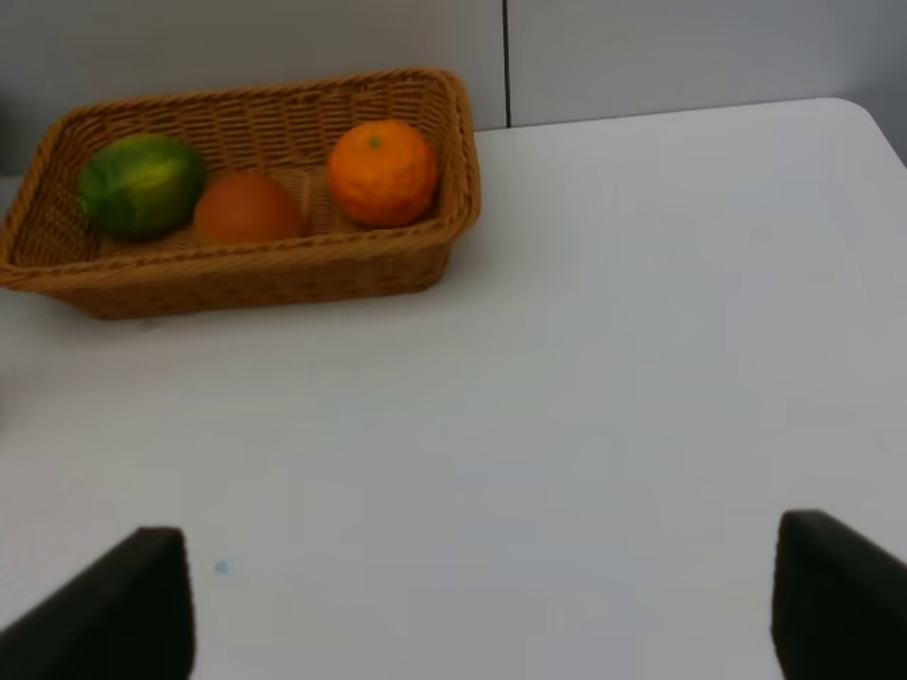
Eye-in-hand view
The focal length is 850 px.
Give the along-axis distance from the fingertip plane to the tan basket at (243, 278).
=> 40.9 centimeters.
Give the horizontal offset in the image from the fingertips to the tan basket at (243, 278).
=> 13.3 centimeters to the left.
